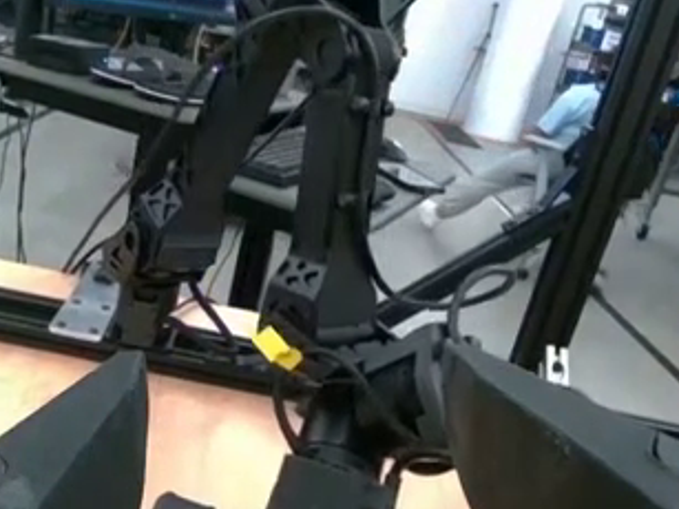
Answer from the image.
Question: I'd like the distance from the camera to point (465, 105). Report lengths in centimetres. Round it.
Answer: About 588 centimetres

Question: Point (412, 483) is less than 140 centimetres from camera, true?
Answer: Yep

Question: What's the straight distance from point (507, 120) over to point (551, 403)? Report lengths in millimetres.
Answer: About 6008 millimetres

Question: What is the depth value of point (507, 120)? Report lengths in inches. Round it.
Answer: About 231 inches

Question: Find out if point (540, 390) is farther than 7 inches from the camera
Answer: Nope

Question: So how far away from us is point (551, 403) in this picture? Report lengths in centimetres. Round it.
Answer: About 9 centimetres

